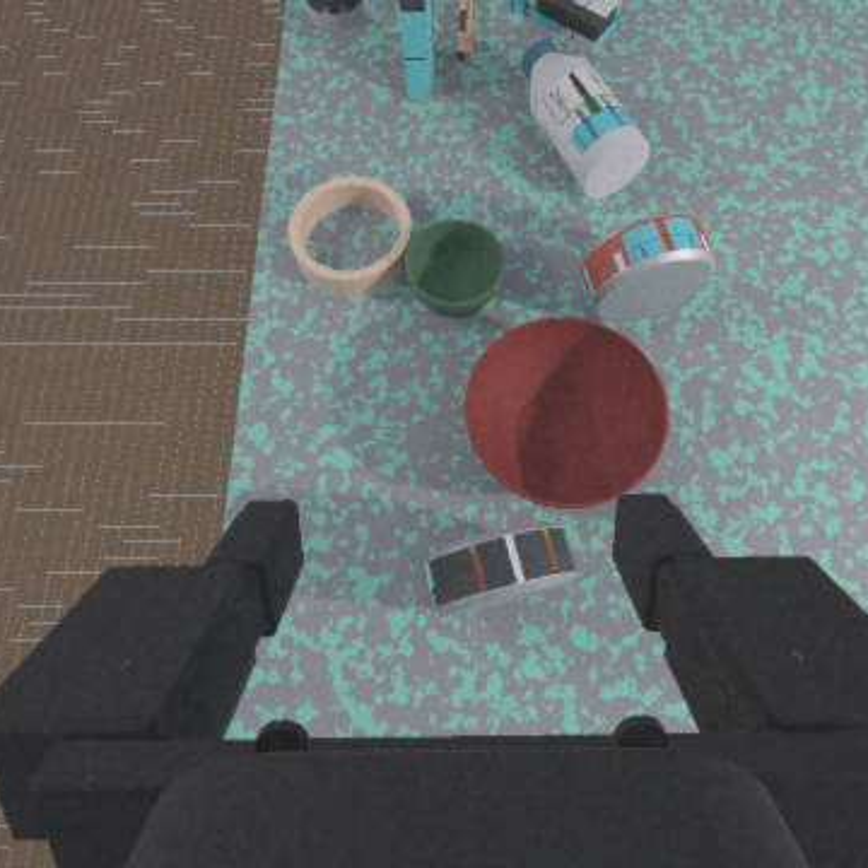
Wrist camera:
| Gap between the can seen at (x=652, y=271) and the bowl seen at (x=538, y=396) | 1.6 cm |
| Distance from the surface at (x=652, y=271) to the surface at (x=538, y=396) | 11.1 cm |
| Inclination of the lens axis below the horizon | 72 degrees |
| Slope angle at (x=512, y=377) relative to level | 43 degrees |
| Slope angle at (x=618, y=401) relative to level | 41 degrees |
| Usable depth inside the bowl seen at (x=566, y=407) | 4.4 cm |
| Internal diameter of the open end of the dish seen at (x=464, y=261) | 6.7 cm |
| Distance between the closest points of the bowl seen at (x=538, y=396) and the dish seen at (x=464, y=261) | 4.0 cm |
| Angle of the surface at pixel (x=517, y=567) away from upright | 82 degrees |
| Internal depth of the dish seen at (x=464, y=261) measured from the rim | 2.8 cm |
